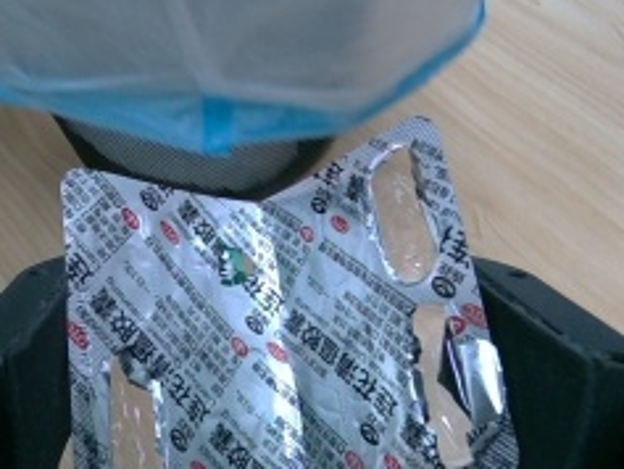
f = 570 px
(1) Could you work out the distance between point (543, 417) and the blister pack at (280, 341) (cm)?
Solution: approx. 3.7 cm
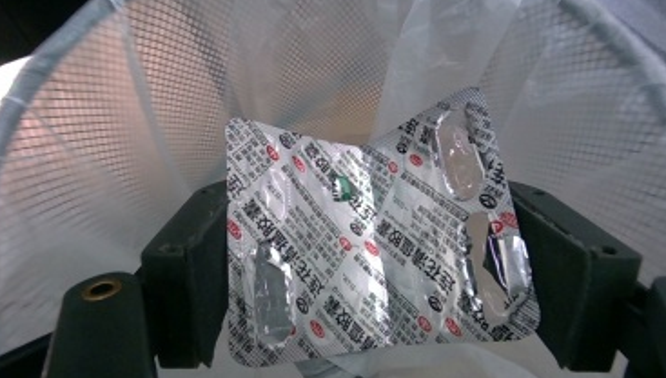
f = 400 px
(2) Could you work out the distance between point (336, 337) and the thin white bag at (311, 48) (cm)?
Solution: approx. 18.4 cm
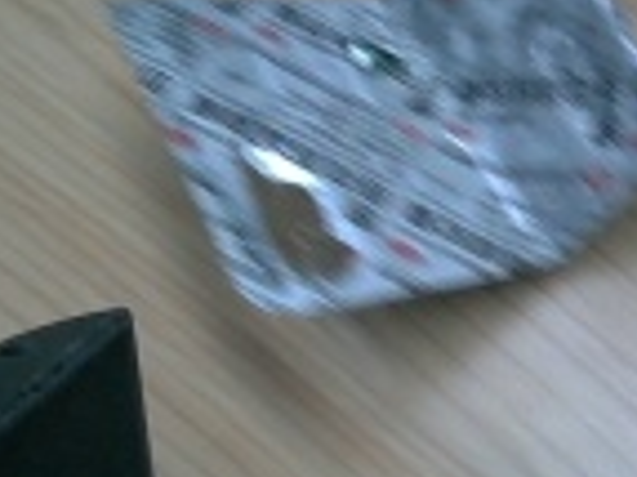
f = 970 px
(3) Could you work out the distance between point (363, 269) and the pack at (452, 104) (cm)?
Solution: approx. 3.8 cm
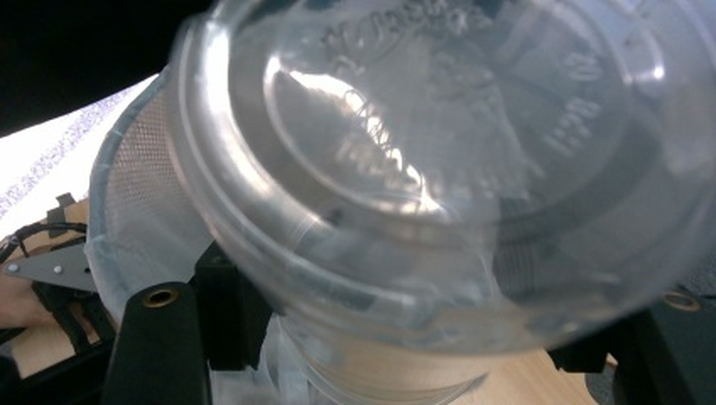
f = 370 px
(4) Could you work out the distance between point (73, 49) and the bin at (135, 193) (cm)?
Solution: approx. 110.2 cm
